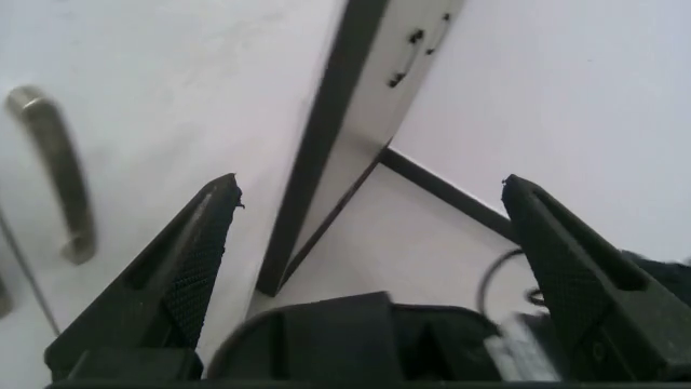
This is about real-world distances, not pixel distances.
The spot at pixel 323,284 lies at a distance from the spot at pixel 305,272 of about 6 cm.
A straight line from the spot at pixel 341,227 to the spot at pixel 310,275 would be 17 cm long.
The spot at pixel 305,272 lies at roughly 88 cm from the camera.
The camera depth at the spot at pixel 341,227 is 98 cm.
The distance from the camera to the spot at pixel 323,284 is 86 cm.
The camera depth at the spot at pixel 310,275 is 87 cm.
